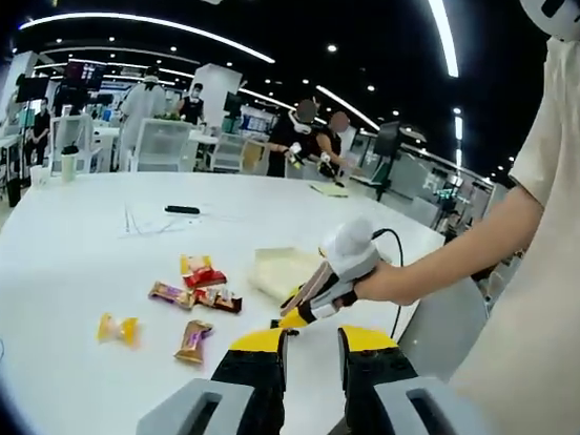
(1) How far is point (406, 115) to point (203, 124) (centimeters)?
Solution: 454.5 cm.
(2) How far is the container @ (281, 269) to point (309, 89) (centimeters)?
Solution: 550.5 cm.
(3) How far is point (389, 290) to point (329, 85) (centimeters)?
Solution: 557.8 cm.
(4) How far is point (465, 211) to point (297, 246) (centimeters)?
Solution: 519.4 cm.
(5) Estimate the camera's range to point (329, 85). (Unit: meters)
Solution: 4.687 m.
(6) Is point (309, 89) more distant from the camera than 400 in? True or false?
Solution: False.
